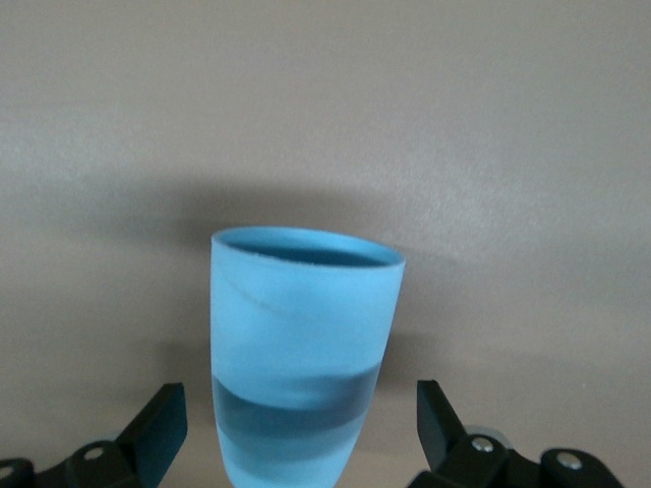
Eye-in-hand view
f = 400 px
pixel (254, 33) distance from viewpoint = 188 mm
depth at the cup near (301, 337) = 133 mm
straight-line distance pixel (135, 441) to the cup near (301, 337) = 57 mm
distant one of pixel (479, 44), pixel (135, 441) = pixel (479, 44)
